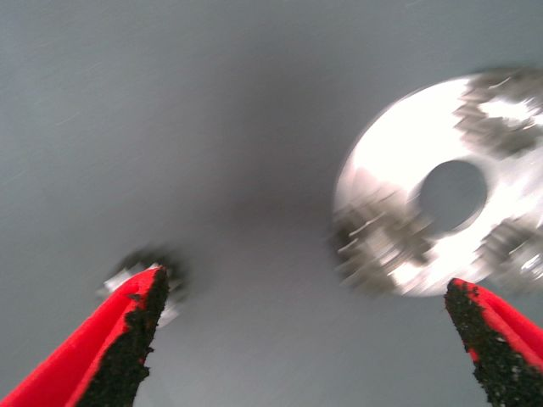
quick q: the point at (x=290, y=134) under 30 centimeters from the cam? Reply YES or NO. YES.
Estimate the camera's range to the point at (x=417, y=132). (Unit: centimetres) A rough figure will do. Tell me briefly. The point at (x=417, y=132) has a depth from the camera of 19 centimeters.
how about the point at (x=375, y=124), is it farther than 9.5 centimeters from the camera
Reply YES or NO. YES.
